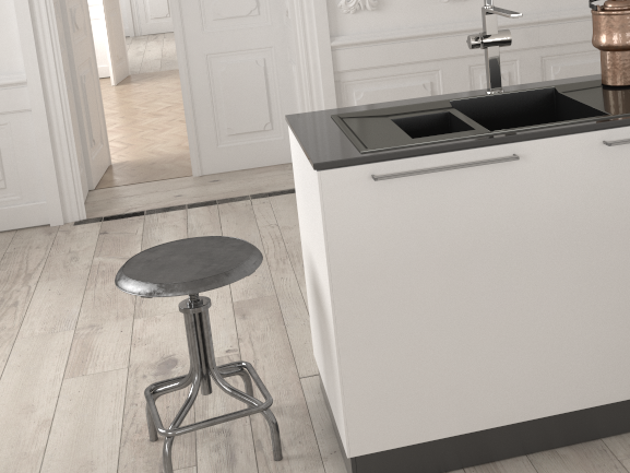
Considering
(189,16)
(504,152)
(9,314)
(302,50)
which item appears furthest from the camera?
(189,16)

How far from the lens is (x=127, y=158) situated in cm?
653

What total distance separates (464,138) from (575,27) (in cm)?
325

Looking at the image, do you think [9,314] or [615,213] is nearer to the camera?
[615,213]

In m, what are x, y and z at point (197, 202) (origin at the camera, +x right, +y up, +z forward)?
(-0.64, 0.19, 5.36)

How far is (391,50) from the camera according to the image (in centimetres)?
522

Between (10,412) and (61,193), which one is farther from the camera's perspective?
(61,193)

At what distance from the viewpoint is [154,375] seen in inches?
135

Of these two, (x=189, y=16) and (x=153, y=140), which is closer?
(x=189, y=16)

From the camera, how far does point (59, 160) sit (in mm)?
5162

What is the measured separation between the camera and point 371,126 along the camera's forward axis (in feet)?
8.80

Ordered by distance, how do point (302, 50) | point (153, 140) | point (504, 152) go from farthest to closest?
point (153, 140) > point (302, 50) > point (504, 152)

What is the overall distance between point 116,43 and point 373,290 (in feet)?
25.6

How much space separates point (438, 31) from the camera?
5.20 meters

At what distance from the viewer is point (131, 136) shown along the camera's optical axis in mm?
7217

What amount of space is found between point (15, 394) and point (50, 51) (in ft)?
7.11

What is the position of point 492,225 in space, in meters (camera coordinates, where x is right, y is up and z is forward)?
(0.45, 0.03, 2.45)

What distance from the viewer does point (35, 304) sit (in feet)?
13.8

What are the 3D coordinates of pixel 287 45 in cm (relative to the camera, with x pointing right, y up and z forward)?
(-16, 111, 557)

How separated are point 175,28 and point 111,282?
6.16 feet

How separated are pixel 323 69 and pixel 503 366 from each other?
291cm

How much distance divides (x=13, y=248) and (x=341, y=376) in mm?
2897

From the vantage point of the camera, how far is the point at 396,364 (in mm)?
2532
